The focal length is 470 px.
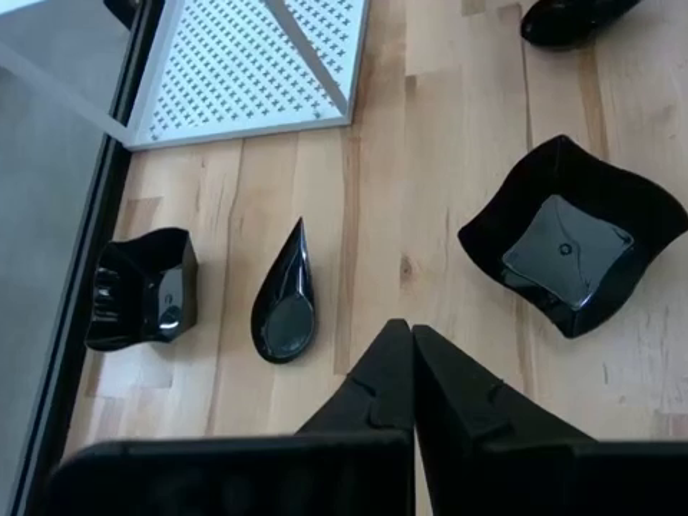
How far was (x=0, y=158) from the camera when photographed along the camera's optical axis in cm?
227.5

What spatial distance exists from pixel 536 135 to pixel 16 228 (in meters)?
2.31

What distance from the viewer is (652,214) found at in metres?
0.22

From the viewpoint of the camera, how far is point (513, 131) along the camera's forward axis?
0.30 metres

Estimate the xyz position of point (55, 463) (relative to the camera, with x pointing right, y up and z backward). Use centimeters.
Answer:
(-22.3, -15.9, -36.9)

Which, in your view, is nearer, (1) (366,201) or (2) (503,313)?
(2) (503,313)

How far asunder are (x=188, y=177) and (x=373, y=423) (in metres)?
0.39

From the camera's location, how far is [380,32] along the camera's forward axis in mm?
375

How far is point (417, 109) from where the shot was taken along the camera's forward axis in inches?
13.28

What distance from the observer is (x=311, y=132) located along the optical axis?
14.63 inches

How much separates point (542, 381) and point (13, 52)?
1.354 feet

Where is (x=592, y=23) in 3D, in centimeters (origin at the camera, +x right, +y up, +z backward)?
(15.8, 14.9, -28.4)

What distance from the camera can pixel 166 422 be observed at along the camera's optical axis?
0.34 metres

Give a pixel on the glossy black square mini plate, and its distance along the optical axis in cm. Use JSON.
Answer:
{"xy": [574, 250], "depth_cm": 25.7}

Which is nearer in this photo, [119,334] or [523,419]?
[523,419]

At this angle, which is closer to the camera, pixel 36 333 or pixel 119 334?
pixel 119 334

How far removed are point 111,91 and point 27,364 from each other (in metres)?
1.64

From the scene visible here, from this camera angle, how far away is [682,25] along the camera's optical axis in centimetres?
27.6
